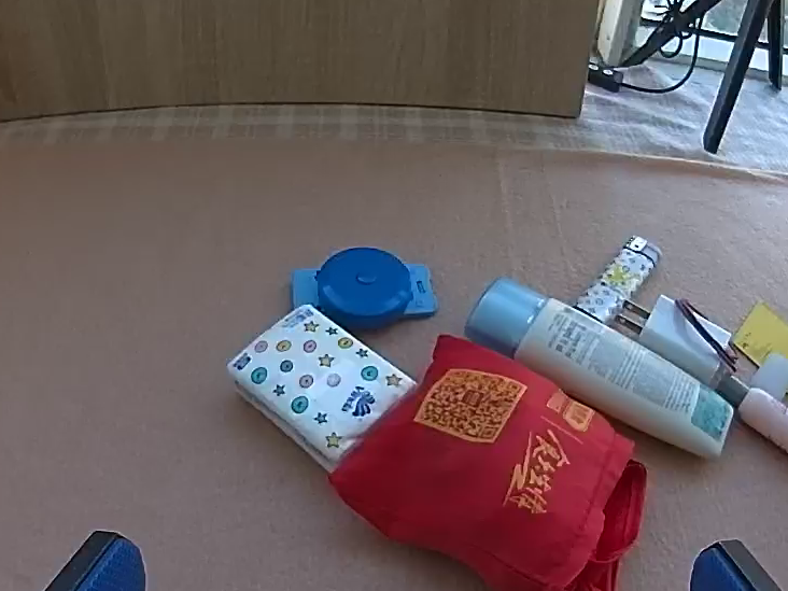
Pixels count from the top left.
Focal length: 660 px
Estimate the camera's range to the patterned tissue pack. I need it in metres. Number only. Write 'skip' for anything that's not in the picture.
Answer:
0.294
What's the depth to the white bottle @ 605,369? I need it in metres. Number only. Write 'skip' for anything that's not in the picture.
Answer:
0.310
